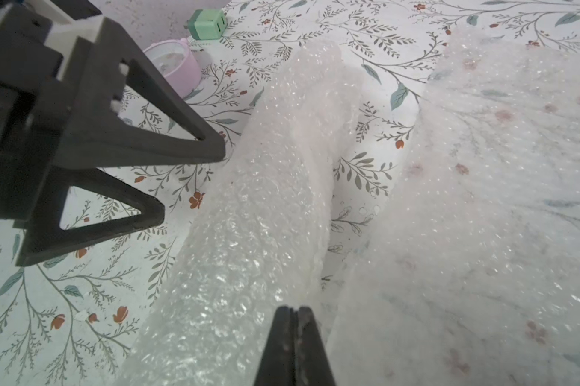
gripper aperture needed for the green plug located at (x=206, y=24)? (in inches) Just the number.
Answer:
2.3
